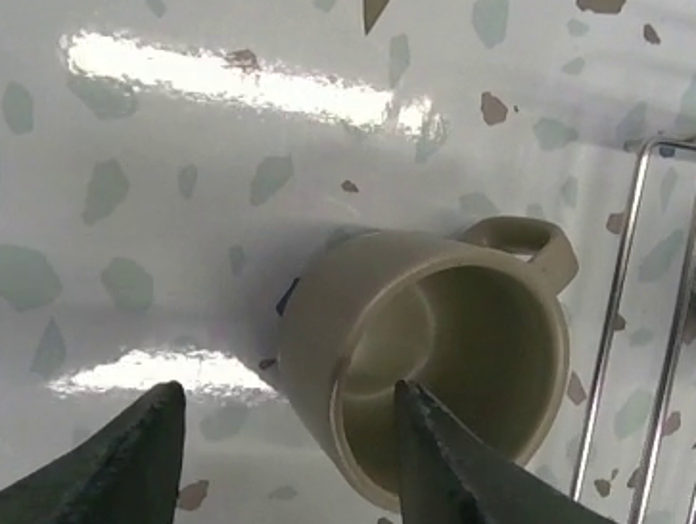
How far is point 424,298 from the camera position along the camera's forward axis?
0.717ft

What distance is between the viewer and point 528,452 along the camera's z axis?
0.603 feet

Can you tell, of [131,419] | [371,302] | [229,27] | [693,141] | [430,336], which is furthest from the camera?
[693,141]

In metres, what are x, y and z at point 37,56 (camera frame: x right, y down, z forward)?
(-0.073, -0.048, 0.173)

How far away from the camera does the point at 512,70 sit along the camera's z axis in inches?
8.95

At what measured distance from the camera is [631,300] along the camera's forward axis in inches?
10.53

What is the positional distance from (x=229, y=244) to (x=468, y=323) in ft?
0.23

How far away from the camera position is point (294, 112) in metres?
0.20

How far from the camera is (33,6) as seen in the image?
17.0 cm

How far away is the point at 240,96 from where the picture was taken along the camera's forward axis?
19.5 centimetres

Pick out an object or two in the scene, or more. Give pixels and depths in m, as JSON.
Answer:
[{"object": "tan mug", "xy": [445, 352], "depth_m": 0.213}]

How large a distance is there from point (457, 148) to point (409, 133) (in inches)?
0.68

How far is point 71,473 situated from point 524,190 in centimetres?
17.6

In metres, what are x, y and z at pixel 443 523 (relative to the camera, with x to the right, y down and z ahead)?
(0.012, 0.033, 0.093)

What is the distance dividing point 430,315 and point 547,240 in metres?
0.04

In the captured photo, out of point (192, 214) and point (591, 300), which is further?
point (591, 300)

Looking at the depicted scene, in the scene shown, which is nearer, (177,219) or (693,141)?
(177,219)

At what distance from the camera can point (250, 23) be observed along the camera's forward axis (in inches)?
7.56
